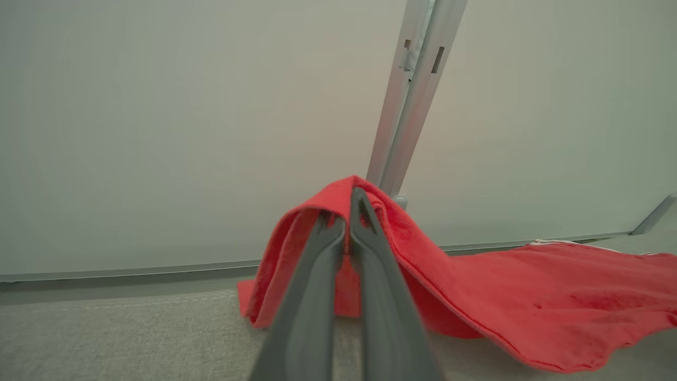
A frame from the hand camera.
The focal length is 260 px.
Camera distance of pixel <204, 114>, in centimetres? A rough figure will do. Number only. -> 35
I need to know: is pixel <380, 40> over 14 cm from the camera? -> Yep.
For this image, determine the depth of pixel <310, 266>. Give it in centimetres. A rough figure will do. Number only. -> 7
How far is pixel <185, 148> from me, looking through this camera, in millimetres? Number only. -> 369
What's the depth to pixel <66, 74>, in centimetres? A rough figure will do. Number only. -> 29
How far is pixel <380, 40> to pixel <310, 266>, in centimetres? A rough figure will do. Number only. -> 34
